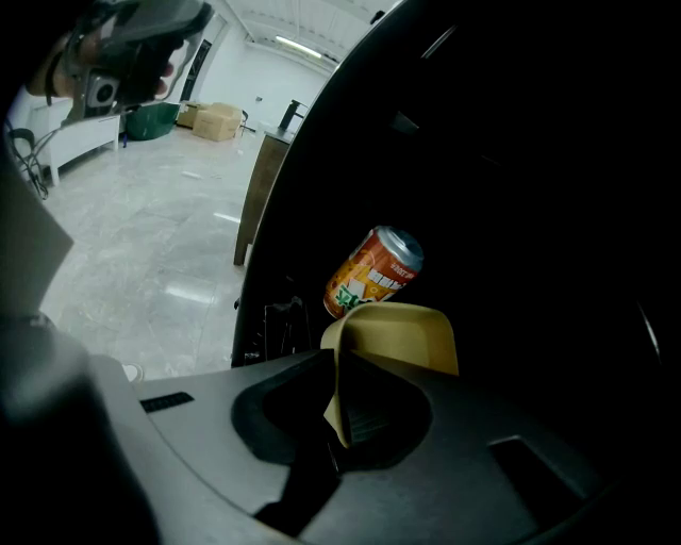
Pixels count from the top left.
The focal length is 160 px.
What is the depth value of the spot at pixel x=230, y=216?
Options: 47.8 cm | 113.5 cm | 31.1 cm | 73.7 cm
113.5 cm
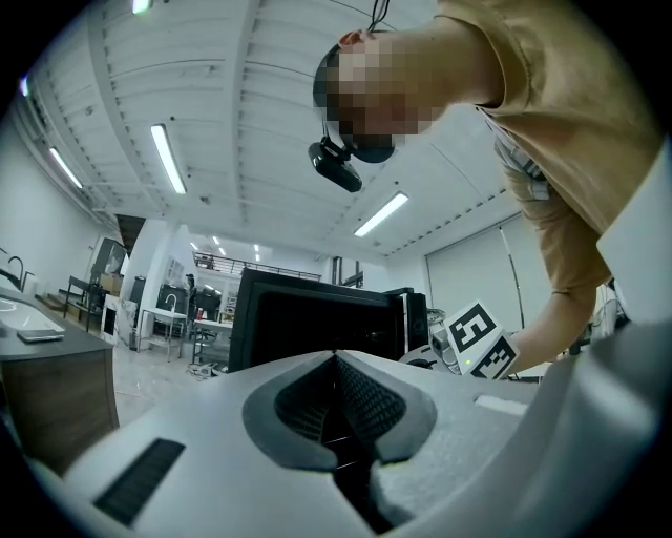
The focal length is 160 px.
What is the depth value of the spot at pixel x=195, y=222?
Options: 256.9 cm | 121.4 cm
256.9 cm
